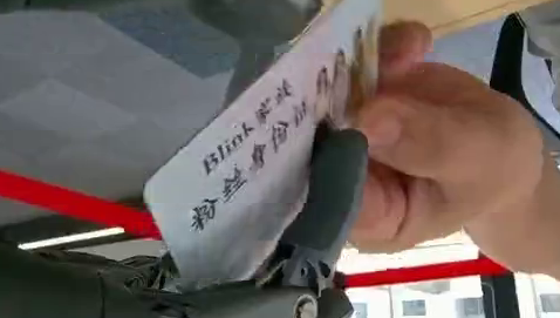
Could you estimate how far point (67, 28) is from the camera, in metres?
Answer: 1.775 m
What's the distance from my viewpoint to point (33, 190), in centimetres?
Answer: 83.3 cm
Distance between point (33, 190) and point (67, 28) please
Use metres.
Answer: 1.125 m
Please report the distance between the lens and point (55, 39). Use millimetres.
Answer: 1839 mm
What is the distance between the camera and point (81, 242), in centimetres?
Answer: 419.8 cm
